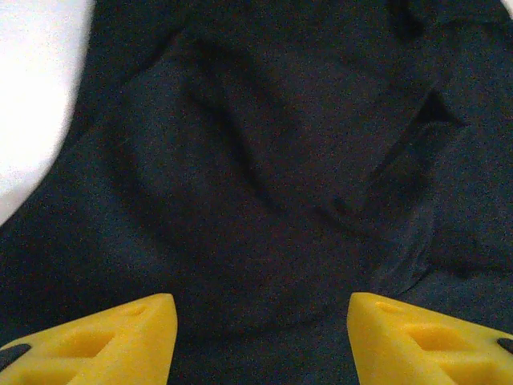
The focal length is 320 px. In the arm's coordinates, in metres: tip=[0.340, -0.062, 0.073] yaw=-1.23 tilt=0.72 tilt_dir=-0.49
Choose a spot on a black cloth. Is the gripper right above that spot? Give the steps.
Black cloth: at (269, 160)
Going straight down, the gripper lands at: (202, 277)
Gap right in the image ≈ 0.029 m
Gap up in the image ≈ 0.050 m
Image right, in the arm's axes = (cos(yaw), sin(yaw)) = (cos(-1.23), sin(-1.23)) = (0.334, -0.942)
Image up, in the arm's axes = (-sin(yaw), cos(yaw)) = (0.942, 0.334)
Move = gap right × image right + gap up × image up = 0.029 × (0.334, -0.942) + 0.050 × (0.942, 0.334) = (0.057, -0.011) m
Goal = tip + move = (0.340, -0.062) + (0.057, -0.011) = (0.397, -0.073) m
Length of the move = √(0.057² + (-0.011)²) = 0.058 m
Lined up (within 0.02 m)? 0.058 ≥ 0.02, so no
